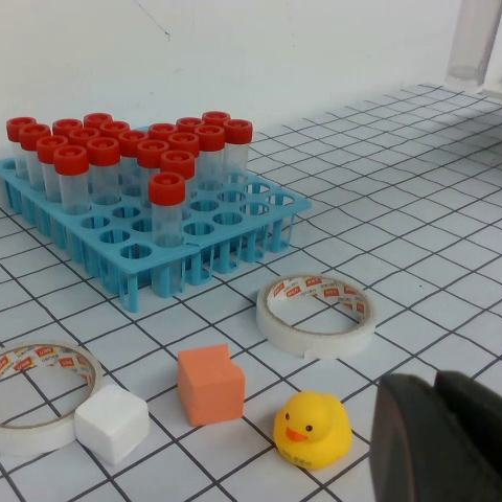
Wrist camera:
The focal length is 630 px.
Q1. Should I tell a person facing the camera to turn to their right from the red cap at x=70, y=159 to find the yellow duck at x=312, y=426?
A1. no

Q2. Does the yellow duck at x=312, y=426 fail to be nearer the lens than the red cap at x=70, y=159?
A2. no

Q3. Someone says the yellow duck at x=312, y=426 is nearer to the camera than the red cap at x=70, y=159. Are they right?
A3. yes

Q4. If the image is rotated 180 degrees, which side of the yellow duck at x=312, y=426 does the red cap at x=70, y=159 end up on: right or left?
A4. right

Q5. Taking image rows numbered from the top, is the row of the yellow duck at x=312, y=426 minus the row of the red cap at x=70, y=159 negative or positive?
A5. positive

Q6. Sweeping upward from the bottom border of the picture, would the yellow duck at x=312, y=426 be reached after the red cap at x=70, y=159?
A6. no

